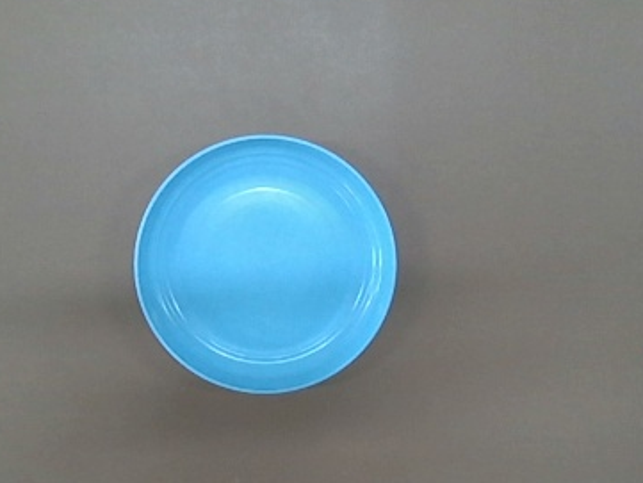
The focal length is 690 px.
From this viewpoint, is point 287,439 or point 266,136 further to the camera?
point 287,439

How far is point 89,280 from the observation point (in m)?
0.53

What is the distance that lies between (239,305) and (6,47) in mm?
259

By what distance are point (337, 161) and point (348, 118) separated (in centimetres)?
4.3

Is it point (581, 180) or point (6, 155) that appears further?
point (581, 180)

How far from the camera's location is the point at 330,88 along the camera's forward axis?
531 millimetres

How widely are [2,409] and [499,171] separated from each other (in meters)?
0.44

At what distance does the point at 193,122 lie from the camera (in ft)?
1.72

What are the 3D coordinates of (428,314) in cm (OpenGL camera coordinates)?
(8.5, -5.9, -56.1)

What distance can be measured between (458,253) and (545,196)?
0.08 meters

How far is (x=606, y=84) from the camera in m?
0.55

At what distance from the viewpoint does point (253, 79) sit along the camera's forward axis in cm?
52.5

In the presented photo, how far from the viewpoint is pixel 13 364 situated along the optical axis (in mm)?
533

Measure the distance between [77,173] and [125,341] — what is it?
13.6cm

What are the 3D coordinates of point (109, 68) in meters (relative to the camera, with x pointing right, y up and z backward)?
(-0.158, 0.128, -0.513)

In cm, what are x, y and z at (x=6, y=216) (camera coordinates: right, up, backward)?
(-24.4, 1.9, -51.9)

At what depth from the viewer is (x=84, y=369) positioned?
1.769 ft

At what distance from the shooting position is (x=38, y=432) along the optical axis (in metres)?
0.54

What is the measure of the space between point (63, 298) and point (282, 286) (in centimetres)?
17.4

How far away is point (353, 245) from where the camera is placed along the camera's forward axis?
0.54m

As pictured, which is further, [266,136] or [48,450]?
[48,450]
